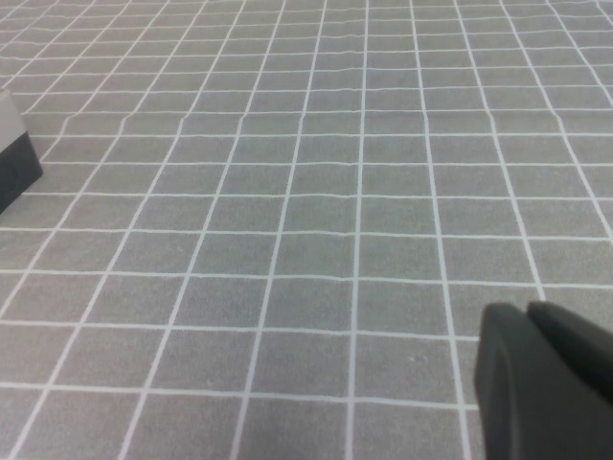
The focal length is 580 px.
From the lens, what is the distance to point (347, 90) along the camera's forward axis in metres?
0.48

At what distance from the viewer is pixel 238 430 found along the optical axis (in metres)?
0.24

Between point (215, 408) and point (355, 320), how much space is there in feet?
0.26

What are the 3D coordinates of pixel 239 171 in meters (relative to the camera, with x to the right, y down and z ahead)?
(-0.041, -0.045, 0.399)

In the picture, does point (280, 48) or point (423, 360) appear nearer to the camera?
point (423, 360)

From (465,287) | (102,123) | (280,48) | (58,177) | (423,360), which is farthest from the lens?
(280,48)

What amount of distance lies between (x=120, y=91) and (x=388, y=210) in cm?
28.7

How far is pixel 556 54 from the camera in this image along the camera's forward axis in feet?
1.62

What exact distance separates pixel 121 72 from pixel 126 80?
0.02m

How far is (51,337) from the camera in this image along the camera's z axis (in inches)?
11.63

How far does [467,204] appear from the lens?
1.151ft

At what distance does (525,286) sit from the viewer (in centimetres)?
29.4

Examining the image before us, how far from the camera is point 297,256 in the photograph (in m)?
0.33

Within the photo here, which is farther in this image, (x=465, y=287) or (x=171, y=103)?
(x=171, y=103)

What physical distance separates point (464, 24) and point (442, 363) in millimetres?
403

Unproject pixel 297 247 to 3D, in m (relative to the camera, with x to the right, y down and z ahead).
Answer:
(-0.001, 0.006, 0.333)

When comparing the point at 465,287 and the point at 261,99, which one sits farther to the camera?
the point at 261,99

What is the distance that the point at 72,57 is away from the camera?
0.58m

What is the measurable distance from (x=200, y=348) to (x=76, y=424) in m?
0.06

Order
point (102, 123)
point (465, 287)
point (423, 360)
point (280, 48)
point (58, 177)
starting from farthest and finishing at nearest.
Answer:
point (280, 48) > point (102, 123) > point (58, 177) > point (465, 287) > point (423, 360)

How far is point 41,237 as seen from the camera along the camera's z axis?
36.1 cm

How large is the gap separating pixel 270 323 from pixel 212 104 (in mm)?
248

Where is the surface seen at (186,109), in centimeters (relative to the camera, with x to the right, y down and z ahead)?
(-9.2, -10.4, 47.6)
